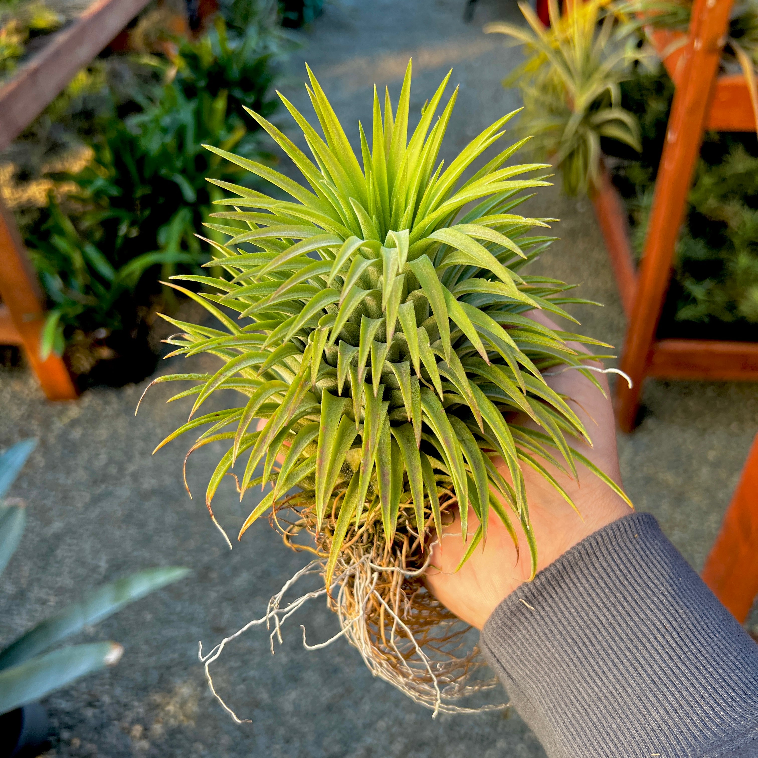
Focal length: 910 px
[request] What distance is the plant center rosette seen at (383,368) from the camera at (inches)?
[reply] approx. 12.1 in
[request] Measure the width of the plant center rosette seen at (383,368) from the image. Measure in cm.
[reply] approx. 14.2 cm
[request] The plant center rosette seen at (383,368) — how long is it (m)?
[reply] approx. 0.200 m
